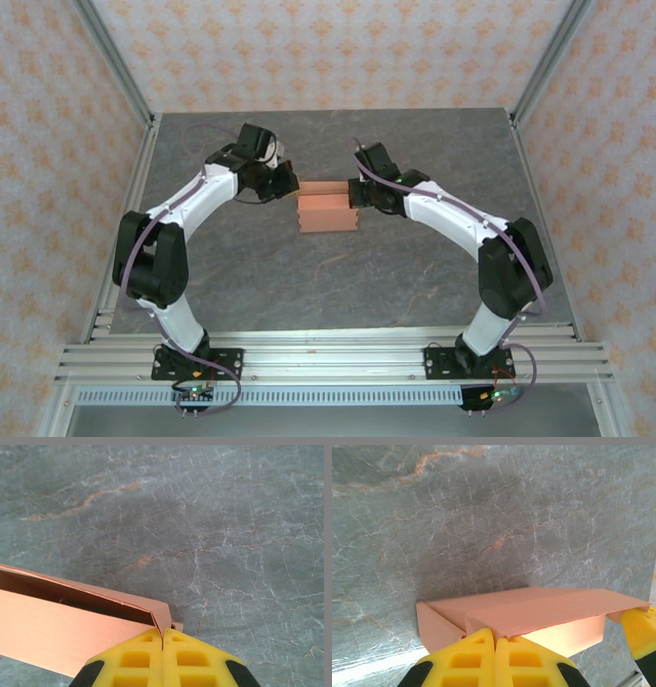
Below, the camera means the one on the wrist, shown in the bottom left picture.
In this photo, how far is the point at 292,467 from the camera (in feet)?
0.743

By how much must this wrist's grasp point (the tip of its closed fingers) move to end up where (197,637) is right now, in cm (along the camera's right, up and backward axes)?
(3.4, -4.2, -11.4)

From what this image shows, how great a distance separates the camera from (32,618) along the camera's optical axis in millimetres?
113

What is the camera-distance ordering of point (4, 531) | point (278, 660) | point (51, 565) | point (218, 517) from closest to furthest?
1. point (278, 660)
2. point (218, 517)
3. point (51, 565)
4. point (4, 531)

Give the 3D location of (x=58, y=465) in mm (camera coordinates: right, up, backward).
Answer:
(-150, 141, -278)

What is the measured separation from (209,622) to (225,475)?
0.173m

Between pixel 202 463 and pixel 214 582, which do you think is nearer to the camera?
pixel 214 582

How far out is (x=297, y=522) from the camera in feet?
0.703

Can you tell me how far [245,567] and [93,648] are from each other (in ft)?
0.559

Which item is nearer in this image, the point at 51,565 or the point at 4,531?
the point at 51,565

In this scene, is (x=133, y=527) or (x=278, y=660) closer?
(x=278, y=660)

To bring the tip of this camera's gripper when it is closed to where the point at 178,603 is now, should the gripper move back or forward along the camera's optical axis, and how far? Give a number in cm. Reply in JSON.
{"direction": "forward", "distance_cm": 12.3}

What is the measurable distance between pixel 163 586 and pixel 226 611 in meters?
0.073

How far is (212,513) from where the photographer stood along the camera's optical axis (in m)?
0.231

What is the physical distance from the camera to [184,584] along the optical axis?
22.0cm

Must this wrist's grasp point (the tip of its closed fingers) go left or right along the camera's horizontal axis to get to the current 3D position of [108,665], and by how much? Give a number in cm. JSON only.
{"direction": "left", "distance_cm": 1.8}

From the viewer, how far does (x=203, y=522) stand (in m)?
0.230

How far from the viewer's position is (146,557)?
23.3 centimetres

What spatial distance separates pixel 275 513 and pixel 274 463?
0.212 ft

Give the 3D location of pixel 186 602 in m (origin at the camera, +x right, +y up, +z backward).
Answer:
(0.025, -0.042, -0.216)

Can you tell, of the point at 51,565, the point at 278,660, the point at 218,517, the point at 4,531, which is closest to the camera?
the point at 278,660

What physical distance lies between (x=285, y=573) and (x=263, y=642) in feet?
0.247

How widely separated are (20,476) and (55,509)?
0.272ft

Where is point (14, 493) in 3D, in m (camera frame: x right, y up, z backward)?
(-0.214, 0.102, -0.281)

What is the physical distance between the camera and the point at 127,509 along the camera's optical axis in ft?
0.815

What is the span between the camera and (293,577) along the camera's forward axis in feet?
0.671

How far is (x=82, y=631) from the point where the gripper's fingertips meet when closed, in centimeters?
4.7
